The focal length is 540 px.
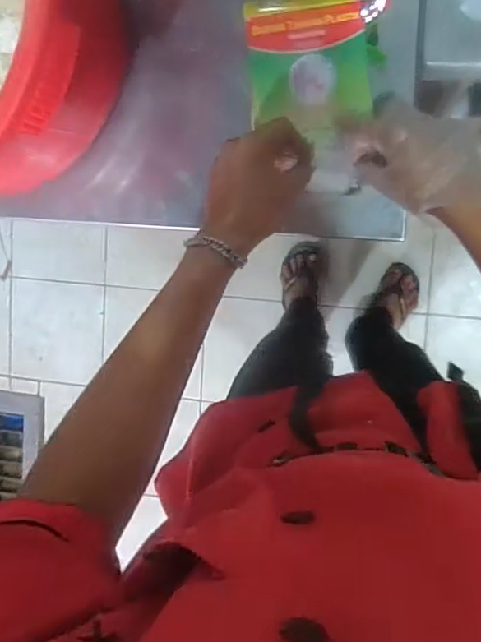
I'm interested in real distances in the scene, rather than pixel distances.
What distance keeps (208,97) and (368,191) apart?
0.697 feet

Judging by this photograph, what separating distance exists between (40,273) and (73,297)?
118 mm

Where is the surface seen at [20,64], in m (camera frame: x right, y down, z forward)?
(-0.169, -0.199, 0.415)

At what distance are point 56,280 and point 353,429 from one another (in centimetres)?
131.5

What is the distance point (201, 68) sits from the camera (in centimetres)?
58.2

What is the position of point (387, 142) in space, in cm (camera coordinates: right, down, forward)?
(13.8, -16.8, 47.5)

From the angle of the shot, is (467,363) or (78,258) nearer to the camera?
(467,363)

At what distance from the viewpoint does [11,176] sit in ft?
1.98

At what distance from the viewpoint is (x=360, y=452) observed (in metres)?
0.42

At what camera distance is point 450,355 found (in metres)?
1.30

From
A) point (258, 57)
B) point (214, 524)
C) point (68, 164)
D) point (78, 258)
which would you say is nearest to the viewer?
point (214, 524)

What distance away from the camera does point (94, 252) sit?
1568 mm

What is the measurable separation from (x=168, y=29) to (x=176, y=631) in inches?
22.26

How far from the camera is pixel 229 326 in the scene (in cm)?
135.6

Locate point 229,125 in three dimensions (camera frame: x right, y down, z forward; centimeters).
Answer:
(-1.2, -22.4, 59.2)

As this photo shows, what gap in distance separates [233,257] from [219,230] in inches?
1.04

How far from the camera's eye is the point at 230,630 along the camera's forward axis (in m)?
0.25

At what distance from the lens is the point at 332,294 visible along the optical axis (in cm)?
135.9

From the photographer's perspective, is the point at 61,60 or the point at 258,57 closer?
the point at 61,60

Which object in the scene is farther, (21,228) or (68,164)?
(21,228)

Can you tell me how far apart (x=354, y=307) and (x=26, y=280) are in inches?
37.83

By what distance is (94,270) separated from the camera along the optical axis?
158.2 cm

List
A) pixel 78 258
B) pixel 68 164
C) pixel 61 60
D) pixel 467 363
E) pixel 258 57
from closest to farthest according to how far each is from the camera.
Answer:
pixel 61 60 < pixel 258 57 < pixel 68 164 < pixel 467 363 < pixel 78 258
